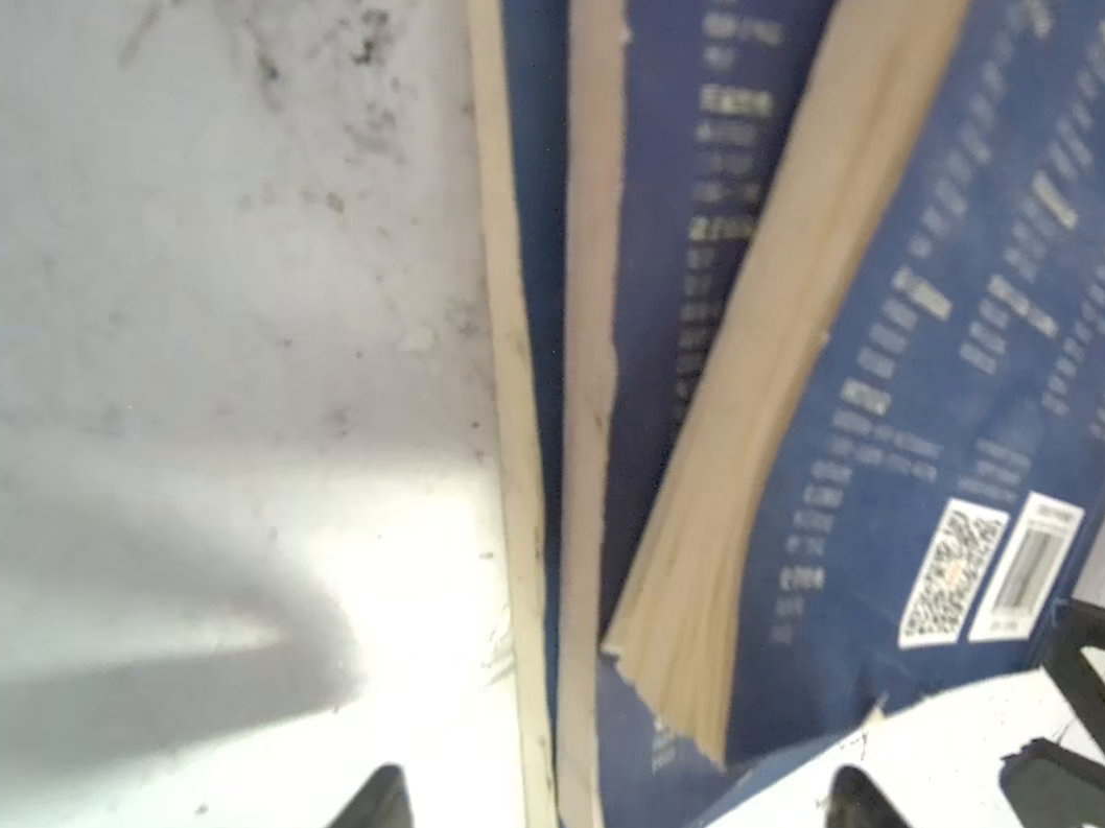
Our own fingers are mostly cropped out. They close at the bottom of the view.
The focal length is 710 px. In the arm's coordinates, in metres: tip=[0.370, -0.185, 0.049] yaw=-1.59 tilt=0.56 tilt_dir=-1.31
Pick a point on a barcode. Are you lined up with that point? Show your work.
Barcode: at (967, 533)
Going straight down, the gripper lands at: (578, 755)
Offset right in the picture ≈ 0.080 m
Offset up in the picture ≈ 0.016 m
Picture right, in the arm's axes = (cos(yaw), sin(yaw)) = (cos(-1.59), sin(-1.59)) = (-0.019, -1.000)
Picture up, in the arm's axes = (-sin(yaw), cos(yaw)) = (1.000, -0.019)
Move = offset right × picture right + offset up × picture up = 0.080 × (-0.019, -1.000) + 0.016 × (1.000, -0.019) = (0.014, -0.080) m
New position = tip + move = (0.370, -0.185) + (0.014, -0.080) = (0.384, -0.265) m
Length of the move = √(0.014² + (-0.080)²) = 0.081 m
Lined up (within 0.02 m)? 0.081 ≥ 0.02, so no
